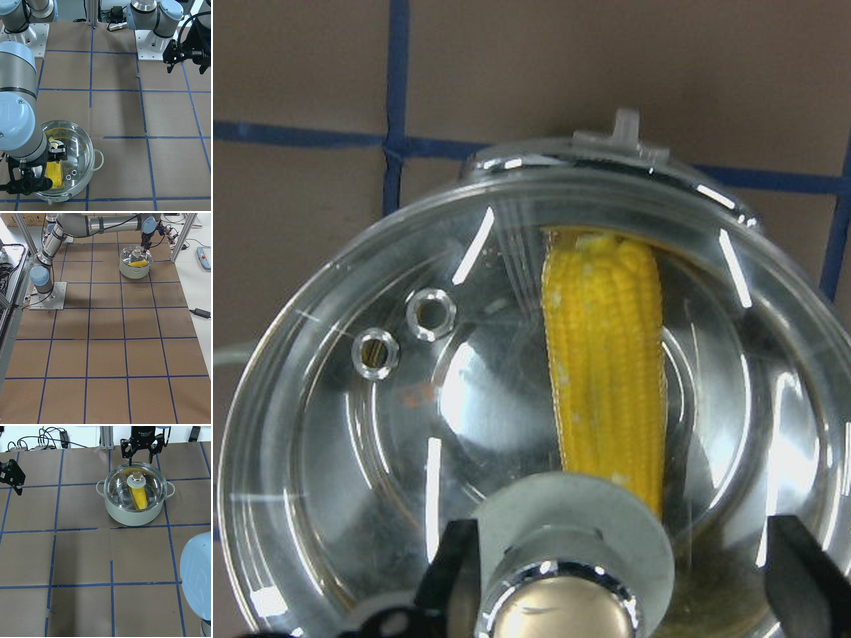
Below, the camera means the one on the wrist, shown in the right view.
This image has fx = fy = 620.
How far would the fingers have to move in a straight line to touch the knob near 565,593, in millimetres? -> About 22 millimetres
